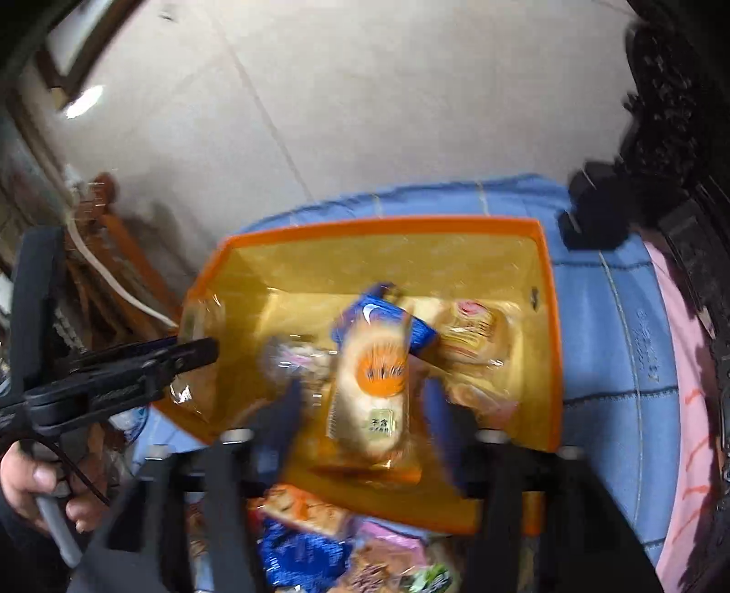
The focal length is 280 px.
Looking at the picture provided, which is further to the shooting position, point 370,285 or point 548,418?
point 370,285

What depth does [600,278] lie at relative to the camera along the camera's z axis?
24.9cm

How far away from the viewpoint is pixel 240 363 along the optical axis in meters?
0.330

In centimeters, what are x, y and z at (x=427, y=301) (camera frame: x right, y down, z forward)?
(6.7, -1.0, 30.4)

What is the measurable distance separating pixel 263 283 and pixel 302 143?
207 millimetres

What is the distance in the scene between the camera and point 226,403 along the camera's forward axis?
29.9cm

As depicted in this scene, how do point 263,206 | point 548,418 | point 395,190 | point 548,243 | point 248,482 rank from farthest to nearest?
point 263,206
point 395,190
point 548,243
point 548,418
point 248,482

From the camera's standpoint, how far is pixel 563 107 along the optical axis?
205 millimetres

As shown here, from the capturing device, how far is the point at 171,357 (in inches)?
5.16

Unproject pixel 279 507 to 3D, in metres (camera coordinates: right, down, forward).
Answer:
(-0.076, 0.172, 0.192)

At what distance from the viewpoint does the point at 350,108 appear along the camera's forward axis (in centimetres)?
28.3

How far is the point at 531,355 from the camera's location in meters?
0.210

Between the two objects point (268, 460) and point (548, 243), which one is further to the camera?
point (548, 243)

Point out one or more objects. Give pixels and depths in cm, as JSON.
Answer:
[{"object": "orange label", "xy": [372, 388], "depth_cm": 15.0}]

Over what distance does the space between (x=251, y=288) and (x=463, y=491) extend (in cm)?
34.4

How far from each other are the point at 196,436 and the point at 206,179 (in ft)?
1.416

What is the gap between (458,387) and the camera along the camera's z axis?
20.6 cm

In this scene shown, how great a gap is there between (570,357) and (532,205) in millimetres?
219
